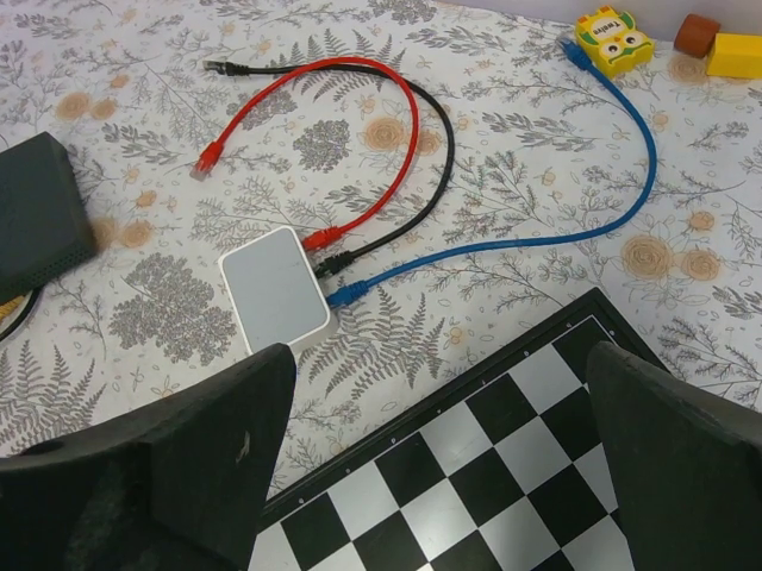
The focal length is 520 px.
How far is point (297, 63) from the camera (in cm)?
54.0
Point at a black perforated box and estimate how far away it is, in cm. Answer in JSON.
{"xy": [26, 237], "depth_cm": 45.5}
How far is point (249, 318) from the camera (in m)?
0.406
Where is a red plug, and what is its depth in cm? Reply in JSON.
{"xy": [212, 154], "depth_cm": 49.6}
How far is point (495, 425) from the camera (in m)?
0.336
